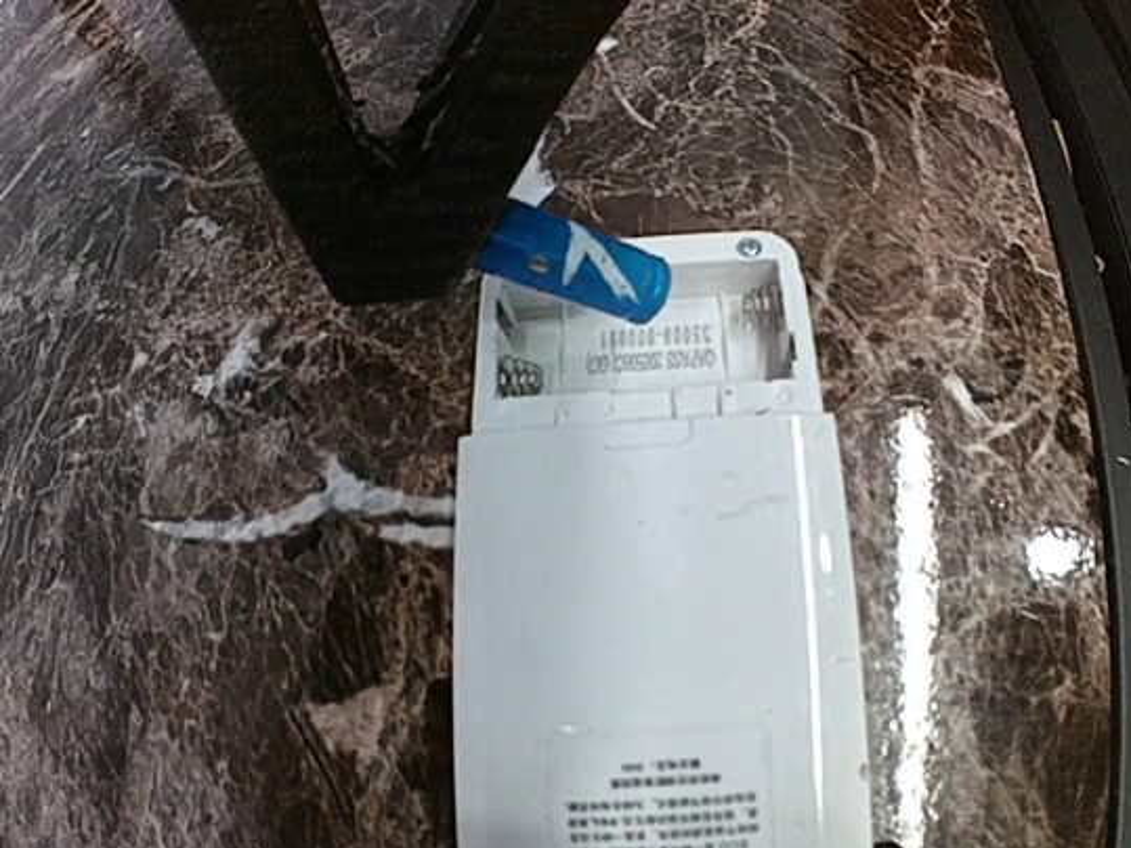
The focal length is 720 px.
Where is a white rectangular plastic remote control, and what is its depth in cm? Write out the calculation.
Pixel: (651, 630)
Edges: (454, 630), (857, 617)
Size in pixels = √((857 − 454)² + (630 − 617)²) = 403 px
True size ≈ 5.4 cm
Depth = focal length × true size ÷ size in pixels = 720 × 5.4 ÷ 403 = 9.6 cm
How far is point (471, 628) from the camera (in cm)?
9.4
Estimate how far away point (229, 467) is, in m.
0.123
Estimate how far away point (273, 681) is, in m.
0.110
